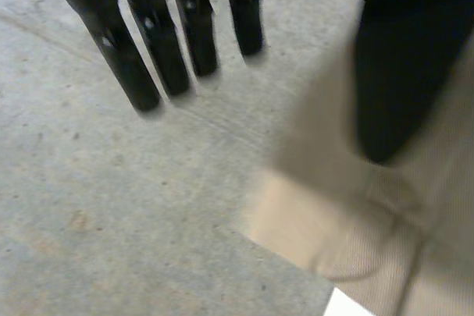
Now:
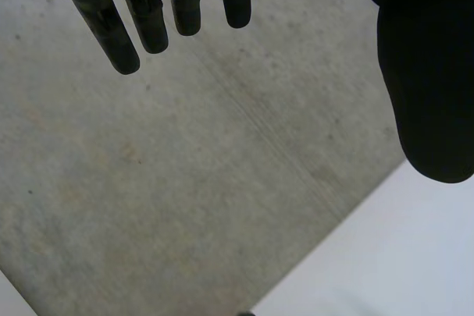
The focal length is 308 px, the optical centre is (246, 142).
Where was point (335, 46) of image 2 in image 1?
[275, 1]
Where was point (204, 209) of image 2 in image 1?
[199, 253]
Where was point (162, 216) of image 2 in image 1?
[150, 283]
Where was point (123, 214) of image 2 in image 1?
[102, 301]
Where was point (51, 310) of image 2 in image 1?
out of view
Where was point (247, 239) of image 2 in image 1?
[266, 267]
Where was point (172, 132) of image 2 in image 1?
[125, 175]
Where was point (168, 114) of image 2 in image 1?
[111, 157]
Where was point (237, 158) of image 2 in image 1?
[214, 175]
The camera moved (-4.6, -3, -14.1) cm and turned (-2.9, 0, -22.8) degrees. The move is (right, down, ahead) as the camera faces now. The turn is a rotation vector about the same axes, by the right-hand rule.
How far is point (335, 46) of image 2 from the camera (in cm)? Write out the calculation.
Same point in image 1: (275, 1)
Lens distortion: small
With the camera's turn undone = (275, 1) rotated by (2.9, 0, 22.8) degrees = (332, 5)
Parallax in y = 5 − 46 = -41 px
Pixels from centre = 5 − 142 = -137 px
Depth = (focal length × move down − pixels from centre × move ahead) / parallax = (308 × (-3) − (-137) × (-14.1)) / (-41) = (-924 − 1931.7) / (-41) = -2855.7 / (-41) = 69.7 cm
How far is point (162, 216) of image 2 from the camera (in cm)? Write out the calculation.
Same point in image 1: (150, 283)
Lens distortion: small
With the camera's turn undone = (150, 283) rotated by (2.9, 0, 22.8) degrees = (108, 218)
Parallax in x = 108 − 162 = -54 px
Pixels from centre = 108 − 246 = -138 px
Depth = (focal length × move right − pixels from centre × move ahead) / parallax = (308 × (-4.6) − (-138) × (-14.1)) / (-54) = (-1416.8 − 1945.8) / (-54) = -3362.6 / (-54) = 62.3 cm
